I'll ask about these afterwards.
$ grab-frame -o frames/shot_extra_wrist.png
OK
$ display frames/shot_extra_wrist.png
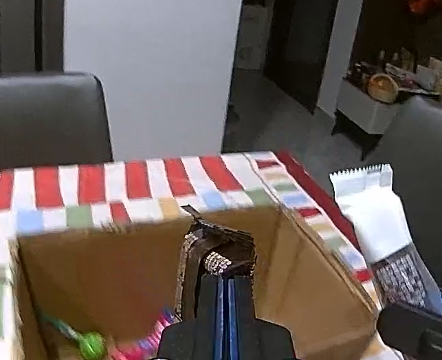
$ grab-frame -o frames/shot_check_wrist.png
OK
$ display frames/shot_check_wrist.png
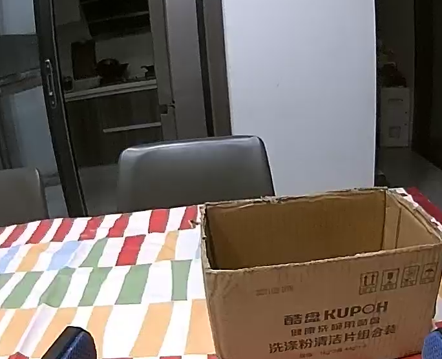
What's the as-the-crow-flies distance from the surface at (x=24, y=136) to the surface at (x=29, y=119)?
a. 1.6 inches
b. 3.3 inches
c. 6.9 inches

b

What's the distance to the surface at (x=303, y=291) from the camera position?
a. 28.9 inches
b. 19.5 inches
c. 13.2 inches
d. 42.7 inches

c

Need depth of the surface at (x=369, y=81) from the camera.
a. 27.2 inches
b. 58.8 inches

b

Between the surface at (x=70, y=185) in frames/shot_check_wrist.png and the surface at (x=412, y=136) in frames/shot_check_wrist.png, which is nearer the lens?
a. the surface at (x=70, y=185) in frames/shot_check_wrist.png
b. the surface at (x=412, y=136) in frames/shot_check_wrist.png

a

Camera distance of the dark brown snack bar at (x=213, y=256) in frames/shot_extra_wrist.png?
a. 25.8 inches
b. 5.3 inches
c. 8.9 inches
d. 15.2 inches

b

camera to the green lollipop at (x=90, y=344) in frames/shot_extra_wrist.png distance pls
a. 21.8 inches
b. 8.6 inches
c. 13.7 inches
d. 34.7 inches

c

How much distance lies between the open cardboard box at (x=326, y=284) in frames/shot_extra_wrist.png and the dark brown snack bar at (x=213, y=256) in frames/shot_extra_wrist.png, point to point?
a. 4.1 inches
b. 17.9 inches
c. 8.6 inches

c

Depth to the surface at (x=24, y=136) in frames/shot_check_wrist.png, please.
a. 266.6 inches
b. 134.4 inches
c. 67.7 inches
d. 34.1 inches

c

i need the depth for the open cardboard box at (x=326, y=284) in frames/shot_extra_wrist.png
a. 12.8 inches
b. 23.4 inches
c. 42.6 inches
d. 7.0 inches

a

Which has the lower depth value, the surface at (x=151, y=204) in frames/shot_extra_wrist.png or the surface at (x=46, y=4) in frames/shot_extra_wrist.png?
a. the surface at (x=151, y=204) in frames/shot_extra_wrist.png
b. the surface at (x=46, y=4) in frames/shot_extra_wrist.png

a

